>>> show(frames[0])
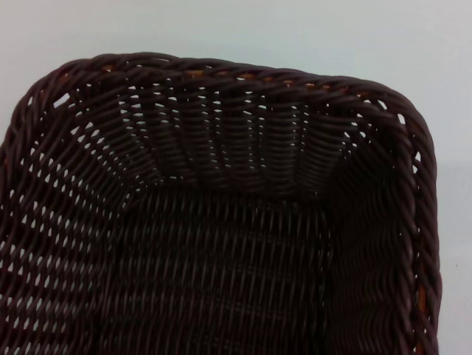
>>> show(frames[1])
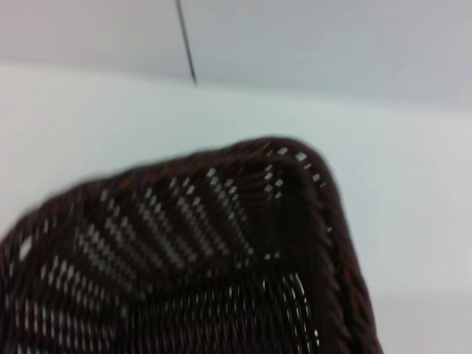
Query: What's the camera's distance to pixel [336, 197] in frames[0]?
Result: About 26.1 cm.
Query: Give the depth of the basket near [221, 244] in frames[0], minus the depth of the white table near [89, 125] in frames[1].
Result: -15.3 cm.
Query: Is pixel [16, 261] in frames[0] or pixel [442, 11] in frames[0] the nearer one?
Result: Pixel [16, 261] in frames[0].
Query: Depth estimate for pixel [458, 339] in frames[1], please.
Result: About 29.7 cm.
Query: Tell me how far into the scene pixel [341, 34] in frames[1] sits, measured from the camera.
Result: About 38.6 cm.
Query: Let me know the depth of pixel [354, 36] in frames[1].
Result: About 38.4 cm.
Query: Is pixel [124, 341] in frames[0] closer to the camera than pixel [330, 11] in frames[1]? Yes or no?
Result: Yes.
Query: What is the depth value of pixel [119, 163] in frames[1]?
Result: About 39.8 cm.
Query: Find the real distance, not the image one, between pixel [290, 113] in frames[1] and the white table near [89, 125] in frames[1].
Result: About 19.2 cm.
